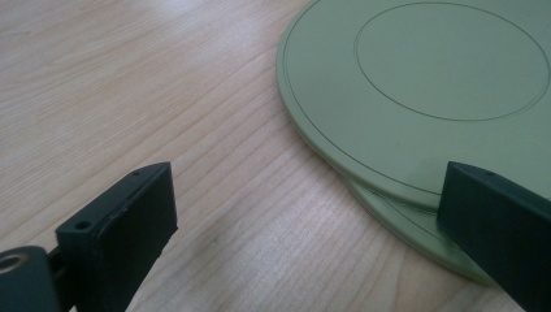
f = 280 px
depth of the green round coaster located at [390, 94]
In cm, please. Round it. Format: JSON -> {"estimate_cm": 13}
